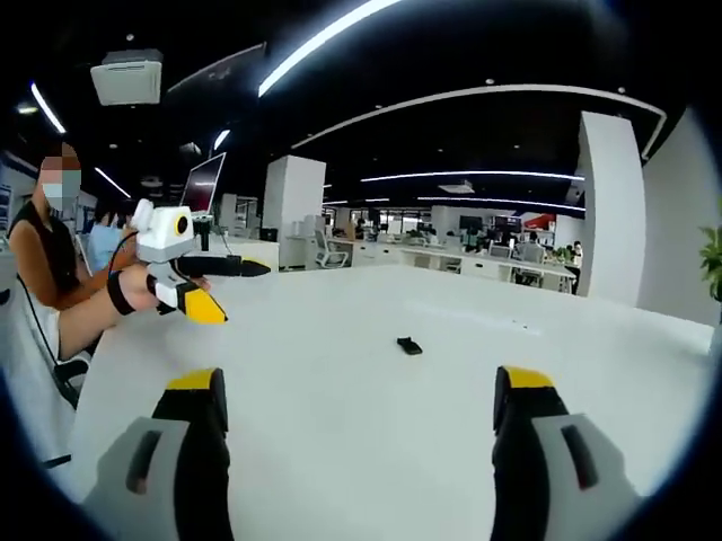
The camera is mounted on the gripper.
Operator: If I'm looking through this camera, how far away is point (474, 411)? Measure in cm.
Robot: About 17.4 cm.
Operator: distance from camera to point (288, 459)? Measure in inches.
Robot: Maybe 4.7 in.
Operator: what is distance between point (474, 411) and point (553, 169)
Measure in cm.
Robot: Roughly 516.5 cm in a straight line.
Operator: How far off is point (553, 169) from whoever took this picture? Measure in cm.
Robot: Close to 318.6 cm.
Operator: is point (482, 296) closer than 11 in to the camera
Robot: no
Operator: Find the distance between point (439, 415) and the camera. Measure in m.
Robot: Around 0.176 m.
